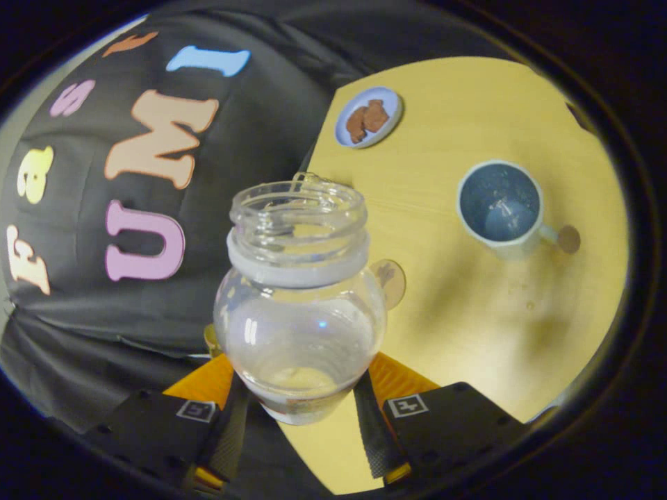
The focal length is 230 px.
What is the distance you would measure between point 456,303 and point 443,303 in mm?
18

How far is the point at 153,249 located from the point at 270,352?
734 mm

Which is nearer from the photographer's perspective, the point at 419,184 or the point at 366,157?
the point at 419,184

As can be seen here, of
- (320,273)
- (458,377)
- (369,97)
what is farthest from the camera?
(369,97)

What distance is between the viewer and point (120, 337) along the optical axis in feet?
1.745

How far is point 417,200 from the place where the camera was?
32.4 cm

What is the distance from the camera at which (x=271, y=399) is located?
0.079m

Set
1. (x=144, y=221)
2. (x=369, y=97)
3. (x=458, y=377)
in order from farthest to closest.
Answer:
(x=144, y=221) > (x=369, y=97) > (x=458, y=377)

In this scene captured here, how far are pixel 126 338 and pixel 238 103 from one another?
1.088 m

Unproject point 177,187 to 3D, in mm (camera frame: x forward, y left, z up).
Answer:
(539, 455, 225)

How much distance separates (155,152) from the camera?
18.04 inches

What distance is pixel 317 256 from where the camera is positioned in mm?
64

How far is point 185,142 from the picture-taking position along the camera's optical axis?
49.8cm

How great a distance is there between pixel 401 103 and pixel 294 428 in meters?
0.903

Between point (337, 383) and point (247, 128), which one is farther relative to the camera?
point (247, 128)

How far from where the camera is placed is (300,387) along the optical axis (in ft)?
0.236

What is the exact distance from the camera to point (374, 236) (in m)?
0.386

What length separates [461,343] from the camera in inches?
8.55

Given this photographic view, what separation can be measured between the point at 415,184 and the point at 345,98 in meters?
0.441

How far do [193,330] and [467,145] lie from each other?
3.336 feet

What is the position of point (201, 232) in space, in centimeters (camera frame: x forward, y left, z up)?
(63.1, 41.4, 6.9)

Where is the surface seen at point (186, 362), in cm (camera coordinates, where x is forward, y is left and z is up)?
(64.8, 56.0, -51.1)
